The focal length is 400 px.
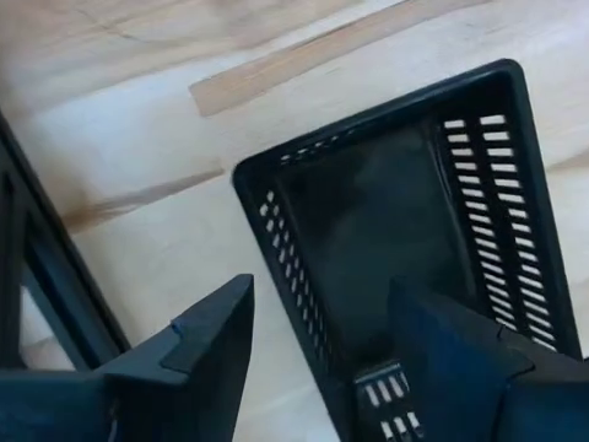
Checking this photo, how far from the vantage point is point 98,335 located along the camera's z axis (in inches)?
7.49

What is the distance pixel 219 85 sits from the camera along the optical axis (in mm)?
189

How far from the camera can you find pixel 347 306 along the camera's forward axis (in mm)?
221

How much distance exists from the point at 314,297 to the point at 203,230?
0.07 meters

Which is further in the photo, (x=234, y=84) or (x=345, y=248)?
(x=345, y=248)

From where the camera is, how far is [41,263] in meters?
0.18

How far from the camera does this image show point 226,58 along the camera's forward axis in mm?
186

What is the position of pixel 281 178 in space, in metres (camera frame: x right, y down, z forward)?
(-0.007, -0.021, 0.201)

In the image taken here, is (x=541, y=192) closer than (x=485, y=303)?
Yes

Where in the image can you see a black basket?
(414, 233)

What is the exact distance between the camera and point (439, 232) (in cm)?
21.5

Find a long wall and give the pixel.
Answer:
(288, 264)

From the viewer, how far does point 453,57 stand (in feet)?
0.64

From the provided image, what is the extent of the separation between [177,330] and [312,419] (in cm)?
20.0

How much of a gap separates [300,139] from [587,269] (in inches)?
7.88

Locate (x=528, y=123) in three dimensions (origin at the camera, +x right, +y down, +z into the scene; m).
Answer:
(0.087, -0.037, 0.148)

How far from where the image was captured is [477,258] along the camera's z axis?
0.688 ft

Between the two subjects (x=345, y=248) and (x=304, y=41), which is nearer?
(x=304, y=41)

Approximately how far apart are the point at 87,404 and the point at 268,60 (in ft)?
0.59
